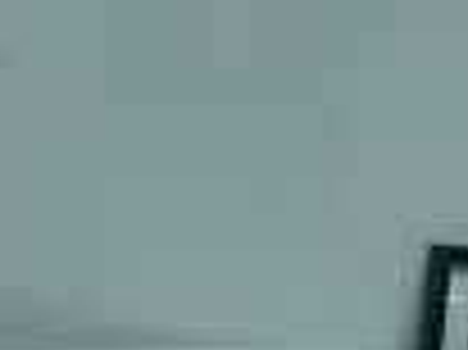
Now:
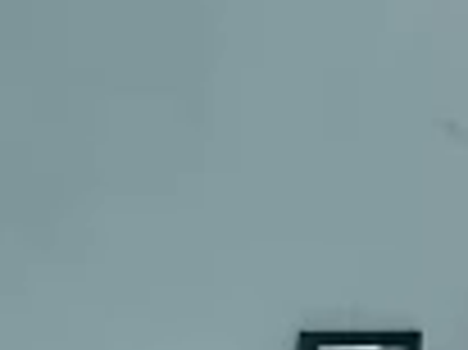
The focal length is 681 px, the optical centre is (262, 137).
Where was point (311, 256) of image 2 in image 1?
[447, 161]
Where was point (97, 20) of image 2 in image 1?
out of view
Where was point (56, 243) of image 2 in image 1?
[172, 127]
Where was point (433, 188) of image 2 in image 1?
out of view
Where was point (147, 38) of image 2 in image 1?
out of view
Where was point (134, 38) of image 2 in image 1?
out of view
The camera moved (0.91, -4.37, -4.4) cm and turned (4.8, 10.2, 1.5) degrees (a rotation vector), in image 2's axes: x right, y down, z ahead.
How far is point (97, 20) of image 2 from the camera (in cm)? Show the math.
Match in image 1: out of view, so can't triangulate
Depth ≈ 47.2 cm
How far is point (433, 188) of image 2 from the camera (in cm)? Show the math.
Match in image 1: out of view, so can't triangulate
Depth ≈ 66.6 cm
